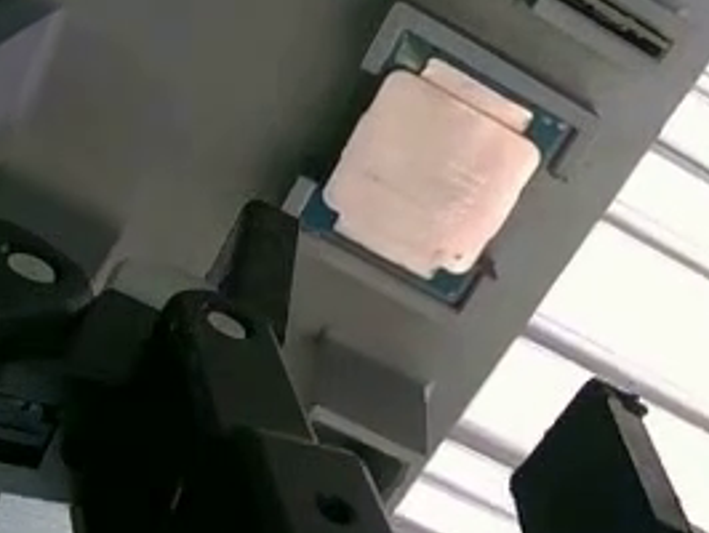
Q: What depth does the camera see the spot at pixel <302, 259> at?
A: Around 0.285 m
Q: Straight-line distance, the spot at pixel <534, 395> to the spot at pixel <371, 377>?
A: Around 0.053 m
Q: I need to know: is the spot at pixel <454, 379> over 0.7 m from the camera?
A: No
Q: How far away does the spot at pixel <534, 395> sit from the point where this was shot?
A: Around 0.306 m
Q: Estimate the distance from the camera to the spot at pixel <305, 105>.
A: Around 0.269 m
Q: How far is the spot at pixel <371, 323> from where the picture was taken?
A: Around 0.291 m
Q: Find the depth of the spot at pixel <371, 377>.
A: Around 0.286 m
